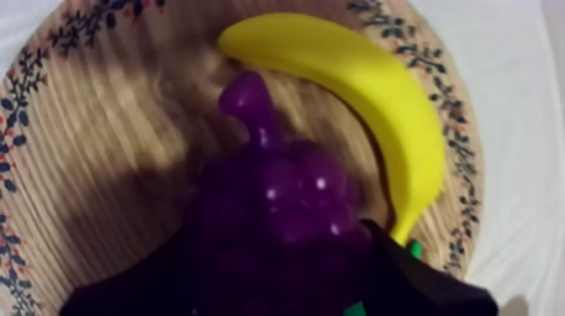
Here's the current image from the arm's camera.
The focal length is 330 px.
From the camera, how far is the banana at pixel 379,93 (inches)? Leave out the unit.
5
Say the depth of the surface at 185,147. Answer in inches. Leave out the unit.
6
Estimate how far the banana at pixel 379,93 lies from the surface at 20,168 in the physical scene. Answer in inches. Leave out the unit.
7
